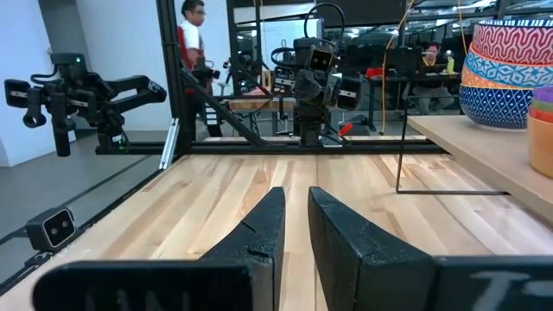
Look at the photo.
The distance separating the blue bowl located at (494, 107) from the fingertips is 36.3 cm.
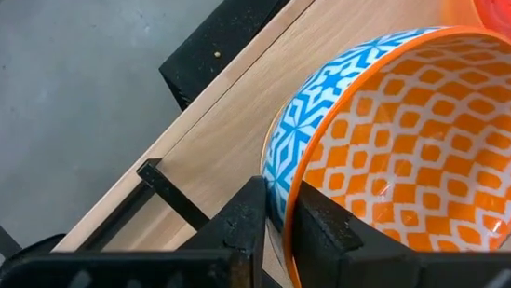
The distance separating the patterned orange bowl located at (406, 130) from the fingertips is 8.3 cm.
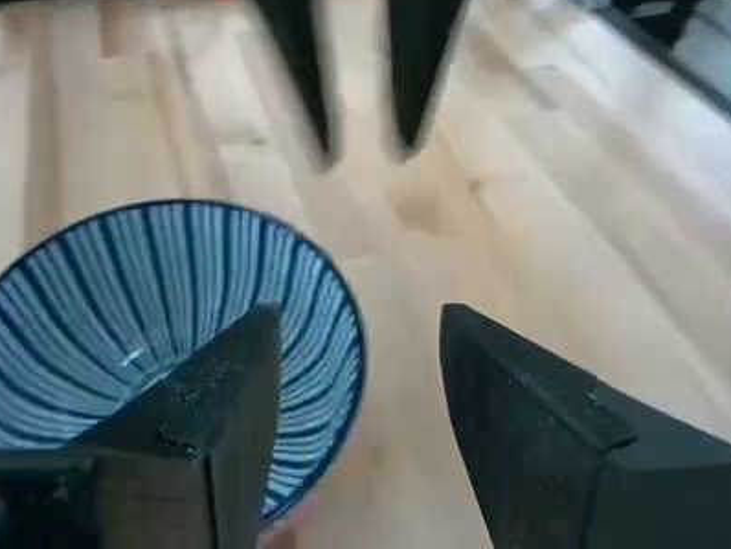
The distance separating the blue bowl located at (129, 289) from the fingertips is 12.7 cm.
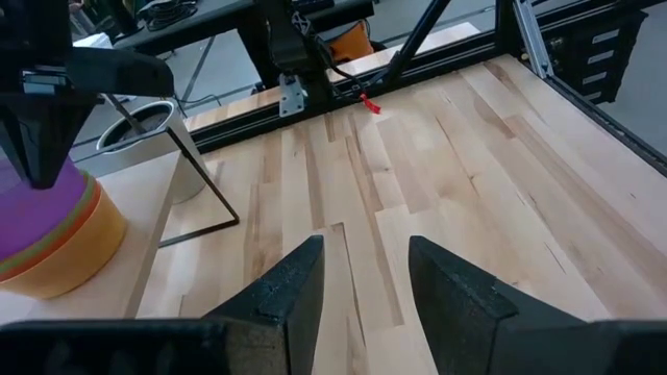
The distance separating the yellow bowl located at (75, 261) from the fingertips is 29.1 cm.
